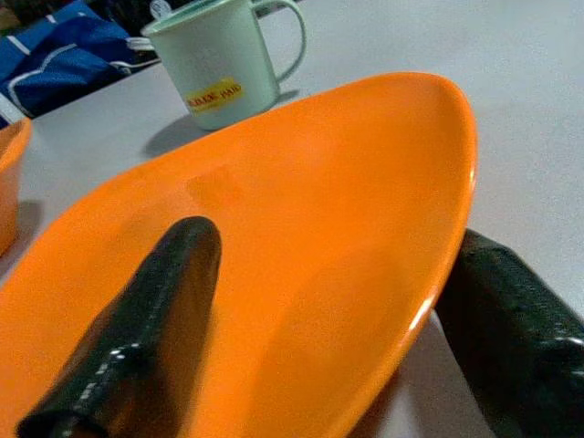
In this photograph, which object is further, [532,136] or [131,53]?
[131,53]

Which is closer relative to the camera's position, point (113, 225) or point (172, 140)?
point (113, 225)

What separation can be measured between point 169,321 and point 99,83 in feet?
2.413

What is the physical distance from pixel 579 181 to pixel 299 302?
0.353 feet

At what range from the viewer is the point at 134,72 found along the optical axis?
0.676m

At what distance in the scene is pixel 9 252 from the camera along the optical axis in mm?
240

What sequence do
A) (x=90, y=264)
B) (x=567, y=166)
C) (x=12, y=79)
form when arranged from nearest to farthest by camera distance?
1. (x=567, y=166)
2. (x=90, y=264)
3. (x=12, y=79)

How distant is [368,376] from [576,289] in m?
0.075

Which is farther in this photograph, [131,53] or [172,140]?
[131,53]

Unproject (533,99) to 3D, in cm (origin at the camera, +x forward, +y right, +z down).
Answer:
(17.9, 11.8, -5.7)

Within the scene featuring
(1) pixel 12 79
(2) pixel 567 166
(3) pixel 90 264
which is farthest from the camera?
(1) pixel 12 79

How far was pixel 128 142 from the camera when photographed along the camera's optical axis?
1.118ft

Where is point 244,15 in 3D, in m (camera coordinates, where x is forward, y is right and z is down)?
(0.253, -0.033, -0.138)

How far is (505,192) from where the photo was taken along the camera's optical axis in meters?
0.136

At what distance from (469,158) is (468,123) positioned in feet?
0.056

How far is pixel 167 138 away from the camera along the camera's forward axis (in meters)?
0.312

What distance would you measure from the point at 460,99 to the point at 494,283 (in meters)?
0.061

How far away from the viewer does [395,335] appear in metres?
0.062

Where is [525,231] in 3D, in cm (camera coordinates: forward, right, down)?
(11.9, 7.6, 0.5)

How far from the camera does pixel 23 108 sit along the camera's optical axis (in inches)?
24.61

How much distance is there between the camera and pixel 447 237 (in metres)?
0.073

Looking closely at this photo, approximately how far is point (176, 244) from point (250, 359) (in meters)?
0.042

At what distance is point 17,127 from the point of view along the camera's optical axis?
264 millimetres
